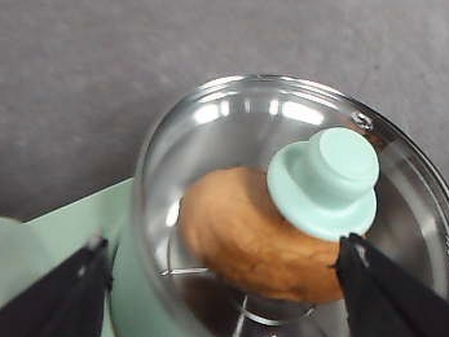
Input: If I'm looking through this camera, how far away is the lid at 237,119? Answer in a sentence.
Output: The camera depth at the lid at 237,119 is 30.4 cm.
Input: How far do I shift left or right to line up with the lid at 237,119? Answer in a sentence.
Output: Centering the tool tip on the lid at 237,119 calls for a sideways translation of 0.5 cm to the right.
